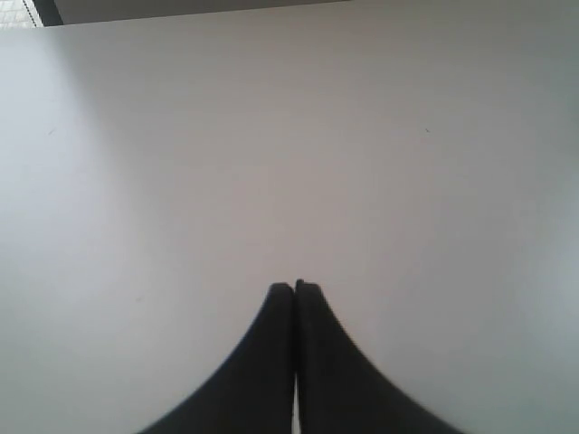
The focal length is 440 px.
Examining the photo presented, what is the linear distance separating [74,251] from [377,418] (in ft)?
0.968

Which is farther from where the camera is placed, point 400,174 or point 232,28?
point 232,28

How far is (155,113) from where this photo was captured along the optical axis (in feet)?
1.497

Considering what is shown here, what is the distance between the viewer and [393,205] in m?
0.323

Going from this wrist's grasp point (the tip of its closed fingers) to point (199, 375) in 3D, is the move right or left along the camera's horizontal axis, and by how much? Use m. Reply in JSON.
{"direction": "left", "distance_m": 0.048}

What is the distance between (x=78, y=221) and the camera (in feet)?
1.096

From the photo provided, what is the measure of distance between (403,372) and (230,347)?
92 millimetres

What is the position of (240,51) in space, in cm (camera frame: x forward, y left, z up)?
(56.1, 6.0, 18.2)

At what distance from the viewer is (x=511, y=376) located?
0.726ft

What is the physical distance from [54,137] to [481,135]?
1.285 ft

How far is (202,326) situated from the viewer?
0.839 ft

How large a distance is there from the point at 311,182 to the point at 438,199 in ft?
0.313

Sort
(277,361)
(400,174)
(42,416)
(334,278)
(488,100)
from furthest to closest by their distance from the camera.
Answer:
(488,100) > (400,174) > (334,278) > (42,416) > (277,361)

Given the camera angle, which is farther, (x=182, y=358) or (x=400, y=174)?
(x=400, y=174)

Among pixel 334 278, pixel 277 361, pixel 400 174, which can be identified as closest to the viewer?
pixel 277 361

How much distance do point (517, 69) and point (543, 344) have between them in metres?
0.335

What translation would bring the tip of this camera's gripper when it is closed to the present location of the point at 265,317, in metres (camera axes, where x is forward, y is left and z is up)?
(-0.024, 0.006, 0.006)

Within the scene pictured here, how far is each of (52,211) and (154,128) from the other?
12.8 centimetres

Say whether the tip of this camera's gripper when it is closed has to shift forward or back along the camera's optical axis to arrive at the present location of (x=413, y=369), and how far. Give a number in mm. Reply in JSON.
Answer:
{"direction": "forward", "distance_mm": 108}

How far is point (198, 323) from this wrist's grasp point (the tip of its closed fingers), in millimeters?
154

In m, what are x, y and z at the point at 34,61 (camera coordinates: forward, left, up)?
(0.578, 0.325, 0.174)

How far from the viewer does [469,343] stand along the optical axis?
236mm

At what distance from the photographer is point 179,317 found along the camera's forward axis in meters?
0.262

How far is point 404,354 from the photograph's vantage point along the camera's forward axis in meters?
0.234

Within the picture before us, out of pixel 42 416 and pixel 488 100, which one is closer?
pixel 42 416

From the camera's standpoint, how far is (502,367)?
0.739 feet

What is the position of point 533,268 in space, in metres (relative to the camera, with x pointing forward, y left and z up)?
(0.271, -0.148, -0.043)
